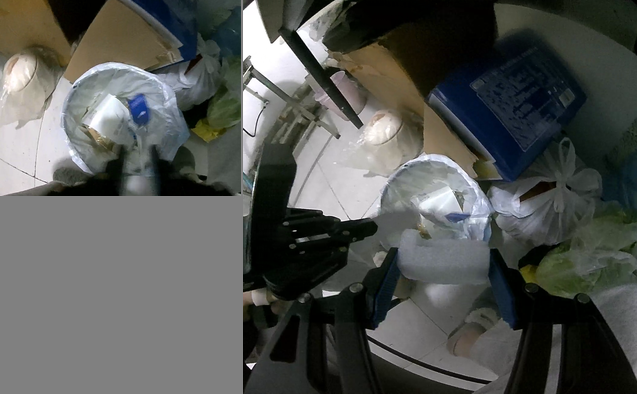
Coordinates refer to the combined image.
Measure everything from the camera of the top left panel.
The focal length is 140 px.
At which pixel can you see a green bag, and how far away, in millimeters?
(228, 103), 302 millimeters

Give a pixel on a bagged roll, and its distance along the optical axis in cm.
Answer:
(21, 70), 37.0 cm

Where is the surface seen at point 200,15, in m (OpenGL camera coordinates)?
(0.282, 0.321, -0.399)

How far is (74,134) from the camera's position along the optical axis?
0.294 meters

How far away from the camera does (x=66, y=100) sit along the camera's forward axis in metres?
0.272

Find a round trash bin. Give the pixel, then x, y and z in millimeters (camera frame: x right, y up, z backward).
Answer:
(74, 103), at (-102, -10, -303)

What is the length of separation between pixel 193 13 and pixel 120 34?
183mm

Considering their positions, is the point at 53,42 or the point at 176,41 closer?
the point at 176,41

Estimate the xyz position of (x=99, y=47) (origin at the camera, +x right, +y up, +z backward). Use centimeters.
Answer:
(-4.2, 9.9, -26.7)

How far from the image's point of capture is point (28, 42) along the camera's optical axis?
415mm

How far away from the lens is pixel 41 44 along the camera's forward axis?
43.4 cm

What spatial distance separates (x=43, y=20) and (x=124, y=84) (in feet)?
0.963

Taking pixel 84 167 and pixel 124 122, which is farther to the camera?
pixel 124 122

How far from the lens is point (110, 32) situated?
21.9 cm

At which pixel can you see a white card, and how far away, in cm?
(109,116), 39.7 cm

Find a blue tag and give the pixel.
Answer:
(139, 109)

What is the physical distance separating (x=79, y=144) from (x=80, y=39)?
0.358 meters

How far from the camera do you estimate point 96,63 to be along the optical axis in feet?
1.072

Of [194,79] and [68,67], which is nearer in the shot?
[194,79]

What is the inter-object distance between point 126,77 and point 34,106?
1.231ft

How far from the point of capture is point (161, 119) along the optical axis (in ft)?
0.945

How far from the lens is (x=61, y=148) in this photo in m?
0.504
